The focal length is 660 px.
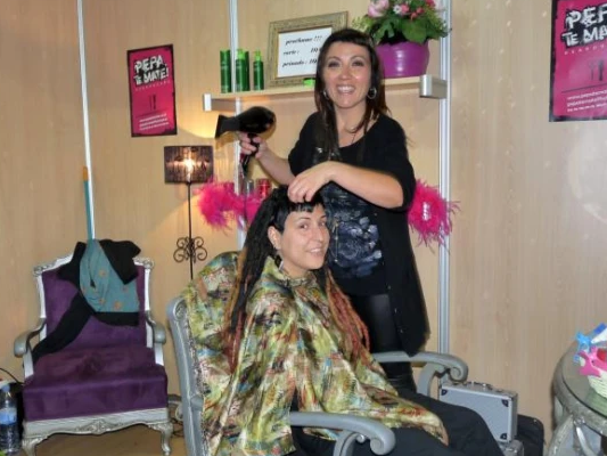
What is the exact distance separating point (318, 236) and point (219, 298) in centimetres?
35

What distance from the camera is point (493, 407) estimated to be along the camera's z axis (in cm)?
216

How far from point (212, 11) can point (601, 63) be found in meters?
1.79

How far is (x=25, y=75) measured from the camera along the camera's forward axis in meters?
3.43

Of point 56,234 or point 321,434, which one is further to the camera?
point 56,234

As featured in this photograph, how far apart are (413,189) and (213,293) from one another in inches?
26.3

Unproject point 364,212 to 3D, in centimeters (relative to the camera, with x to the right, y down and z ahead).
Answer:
(19, -5, 213)

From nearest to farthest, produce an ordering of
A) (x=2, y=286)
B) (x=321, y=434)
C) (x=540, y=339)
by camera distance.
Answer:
(x=321, y=434) → (x=540, y=339) → (x=2, y=286)

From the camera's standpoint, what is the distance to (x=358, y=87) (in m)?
2.13

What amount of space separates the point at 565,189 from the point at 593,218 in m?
0.15

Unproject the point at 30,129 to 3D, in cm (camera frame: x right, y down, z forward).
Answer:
(-145, -52, 345)

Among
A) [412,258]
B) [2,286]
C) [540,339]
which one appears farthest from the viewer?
[2,286]

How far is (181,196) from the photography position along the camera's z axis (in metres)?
3.49

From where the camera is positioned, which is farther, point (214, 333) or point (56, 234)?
point (56, 234)

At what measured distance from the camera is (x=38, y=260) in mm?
3507

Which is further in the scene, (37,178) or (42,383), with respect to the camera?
(37,178)

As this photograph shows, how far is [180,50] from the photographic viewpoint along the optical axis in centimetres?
340

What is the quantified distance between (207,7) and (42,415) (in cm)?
208

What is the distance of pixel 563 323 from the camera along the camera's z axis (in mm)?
2608

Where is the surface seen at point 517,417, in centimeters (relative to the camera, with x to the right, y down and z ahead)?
(71, 63, 224)

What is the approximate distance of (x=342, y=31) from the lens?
2151mm

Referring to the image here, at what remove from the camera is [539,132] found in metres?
2.58

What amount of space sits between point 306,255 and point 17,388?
209 cm
